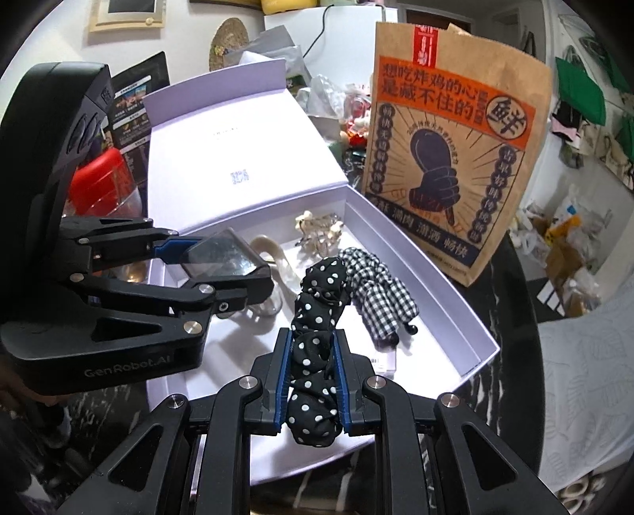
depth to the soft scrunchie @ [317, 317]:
114 mm.
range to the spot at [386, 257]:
230 mm.
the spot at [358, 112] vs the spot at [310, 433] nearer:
The spot at [310, 433].
